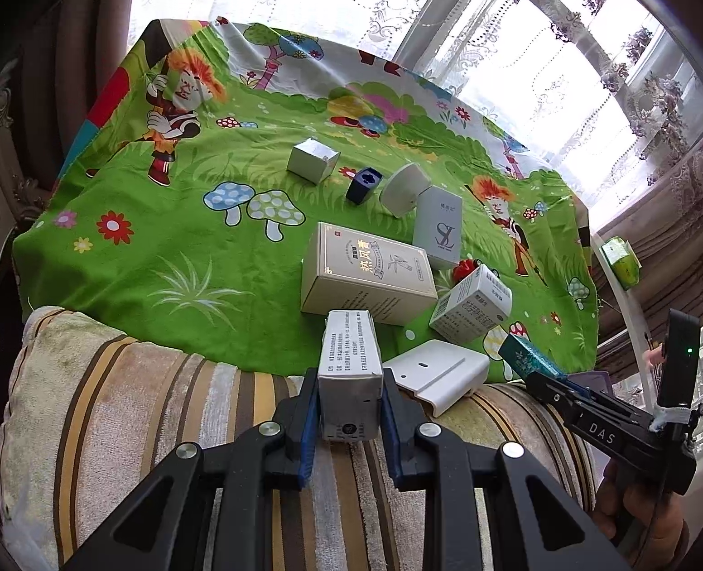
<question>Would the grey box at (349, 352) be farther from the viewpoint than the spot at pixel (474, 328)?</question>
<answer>Nope.</answer>
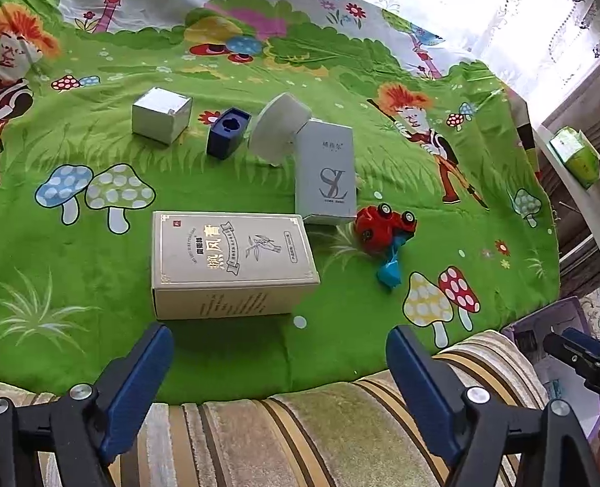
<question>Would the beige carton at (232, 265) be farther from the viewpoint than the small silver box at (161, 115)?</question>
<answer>Nope.</answer>
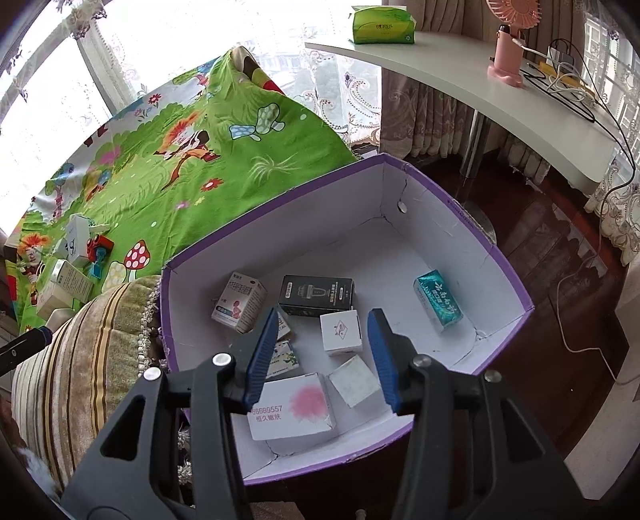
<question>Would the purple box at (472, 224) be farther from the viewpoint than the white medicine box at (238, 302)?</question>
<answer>Nope.</answer>
